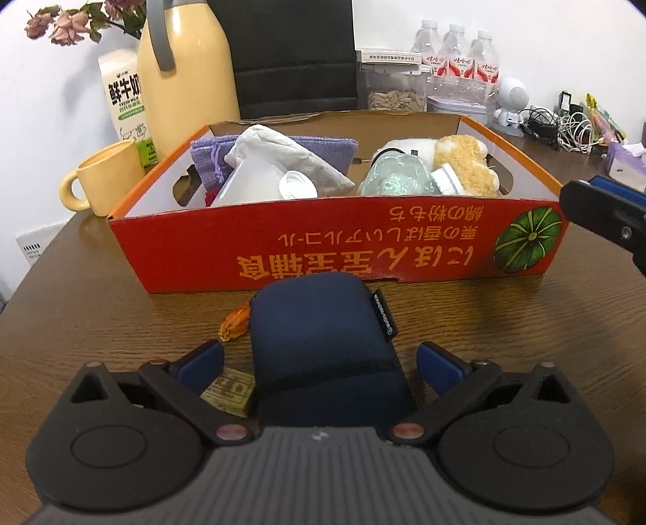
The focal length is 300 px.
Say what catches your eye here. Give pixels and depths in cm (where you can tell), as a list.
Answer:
- purple drawstring bag (210, 156): 23.3 cm
- clear crumpled wrapper (393, 179)
- yellow thermos jug (188, 69): 28.6 cm
- yellow mug (102, 179): 29.2 cm
- white cloth bag (278, 156): 21.9 cm
- dark blue pouch (323, 343): 13.3 cm

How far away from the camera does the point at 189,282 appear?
0.20 metres

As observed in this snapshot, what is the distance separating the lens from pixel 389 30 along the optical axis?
1.454ft

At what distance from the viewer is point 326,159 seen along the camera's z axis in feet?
0.78

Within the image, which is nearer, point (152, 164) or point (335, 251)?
point (335, 251)

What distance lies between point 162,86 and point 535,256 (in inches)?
17.10

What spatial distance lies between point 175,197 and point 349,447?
0.826 ft

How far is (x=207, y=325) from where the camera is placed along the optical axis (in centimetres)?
18.4

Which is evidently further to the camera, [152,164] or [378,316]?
[152,164]

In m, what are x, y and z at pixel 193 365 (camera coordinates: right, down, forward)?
(-0.050, 0.037, 0.106)

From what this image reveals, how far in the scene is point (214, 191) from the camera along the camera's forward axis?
0.26 metres

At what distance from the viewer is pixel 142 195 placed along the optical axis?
195mm

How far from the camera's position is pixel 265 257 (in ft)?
0.59

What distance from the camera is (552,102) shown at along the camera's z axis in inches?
19.79

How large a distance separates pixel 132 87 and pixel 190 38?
17.6cm

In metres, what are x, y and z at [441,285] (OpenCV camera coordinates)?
(0.083, 0.011, 0.196)

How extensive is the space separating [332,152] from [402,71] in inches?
11.54

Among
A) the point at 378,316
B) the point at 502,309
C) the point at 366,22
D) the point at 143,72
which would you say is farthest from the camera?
the point at 366,22
